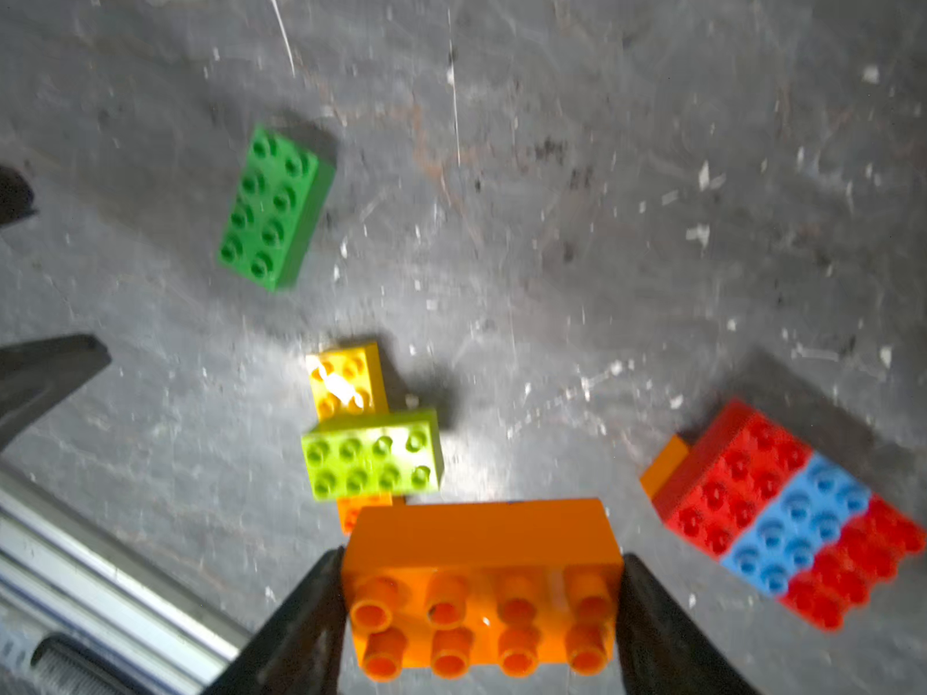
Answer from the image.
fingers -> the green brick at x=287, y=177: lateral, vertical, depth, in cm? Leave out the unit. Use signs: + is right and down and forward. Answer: -9.4, -7.3, 13.0
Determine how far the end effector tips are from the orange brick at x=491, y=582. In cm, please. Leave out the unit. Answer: 1.1
